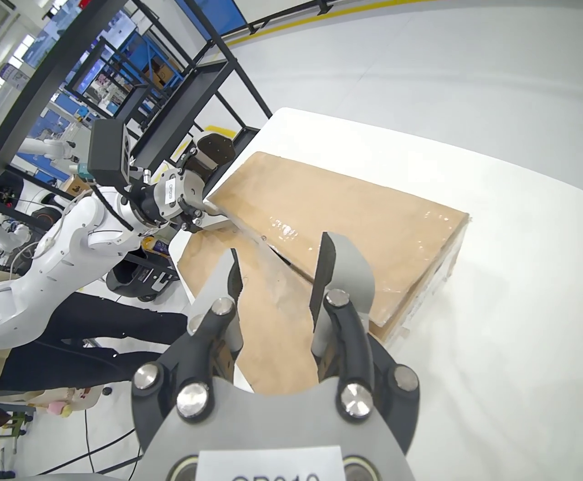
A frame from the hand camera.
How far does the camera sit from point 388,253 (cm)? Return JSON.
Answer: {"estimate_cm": 19.4}
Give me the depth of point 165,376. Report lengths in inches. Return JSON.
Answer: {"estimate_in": 2.7}
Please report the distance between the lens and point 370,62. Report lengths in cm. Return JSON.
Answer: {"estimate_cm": 147.1}
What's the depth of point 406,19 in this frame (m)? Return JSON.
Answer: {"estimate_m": 1.466}
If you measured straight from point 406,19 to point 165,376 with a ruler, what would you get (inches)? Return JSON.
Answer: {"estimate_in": 95.6}
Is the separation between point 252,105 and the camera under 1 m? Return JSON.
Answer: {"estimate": false}
